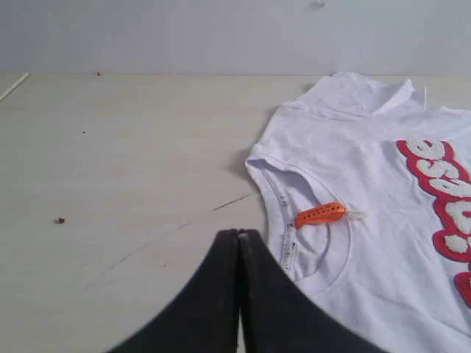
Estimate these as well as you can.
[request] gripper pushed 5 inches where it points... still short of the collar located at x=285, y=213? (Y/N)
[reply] Y.
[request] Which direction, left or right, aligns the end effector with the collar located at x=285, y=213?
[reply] Right.
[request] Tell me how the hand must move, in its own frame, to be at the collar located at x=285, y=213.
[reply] Right 2.1 inches; down 4.4 inches; forward 9.2 inches.
